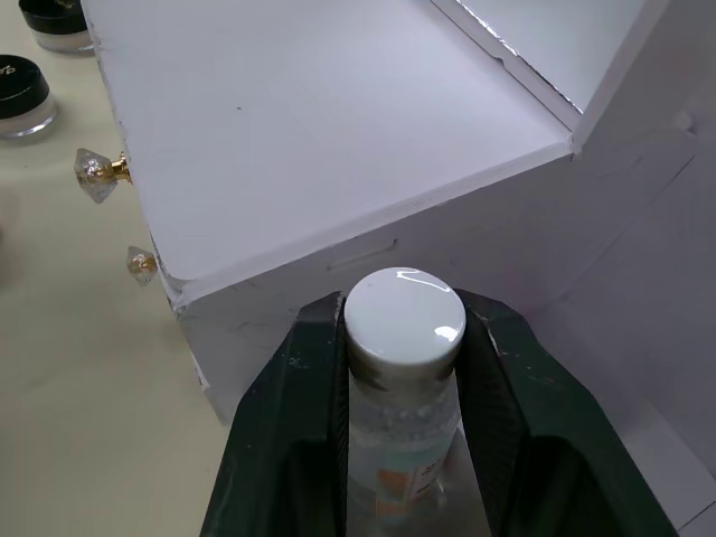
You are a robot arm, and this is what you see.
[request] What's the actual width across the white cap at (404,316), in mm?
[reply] 22 millimetres
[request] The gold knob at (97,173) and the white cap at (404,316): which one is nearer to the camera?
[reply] the white cap
